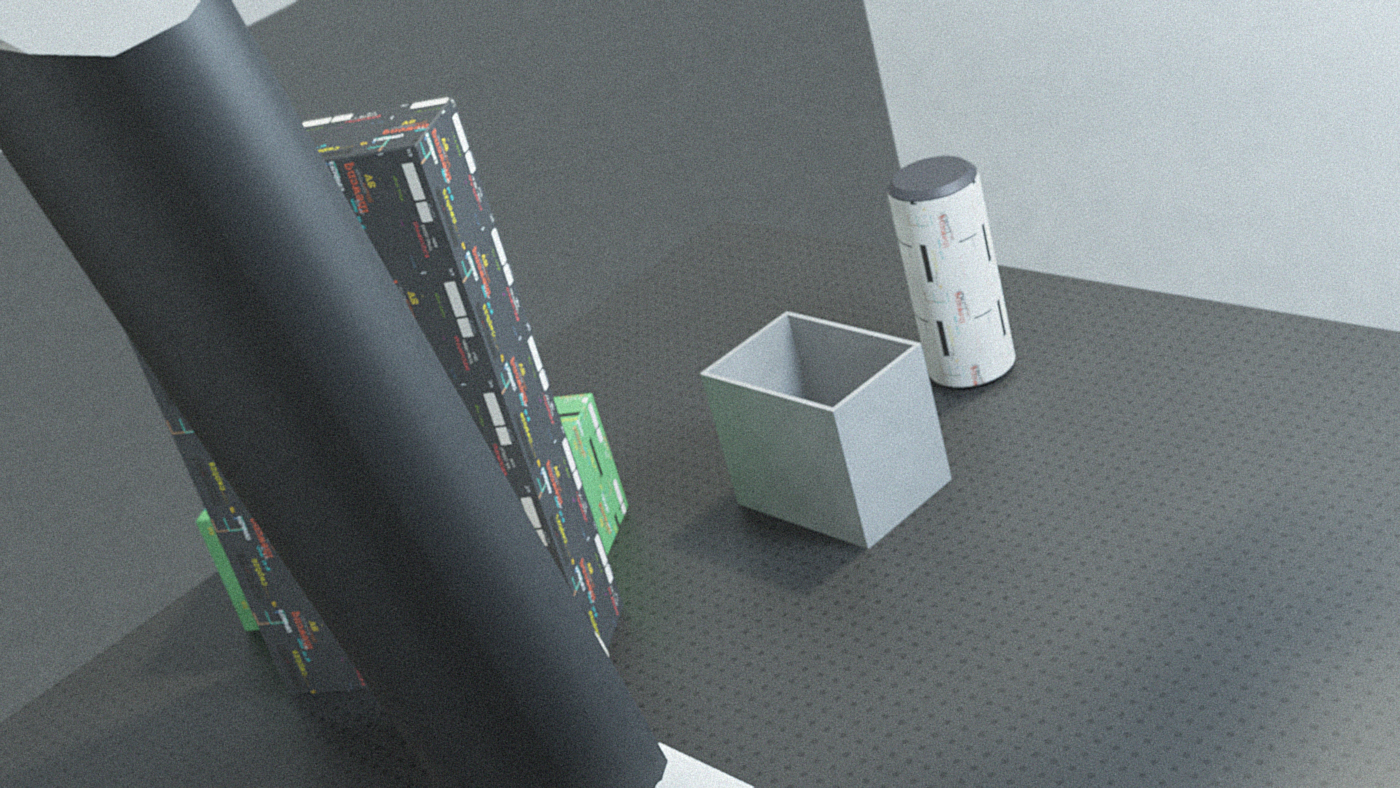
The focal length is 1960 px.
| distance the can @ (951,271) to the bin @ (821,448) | 6 in |
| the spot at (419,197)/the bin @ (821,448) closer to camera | the spot at (419,197) |
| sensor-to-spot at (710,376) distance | 43 in |
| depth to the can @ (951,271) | 45 in |
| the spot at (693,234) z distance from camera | 148 in |
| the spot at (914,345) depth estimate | 42 in |
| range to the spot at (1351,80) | 51 in |
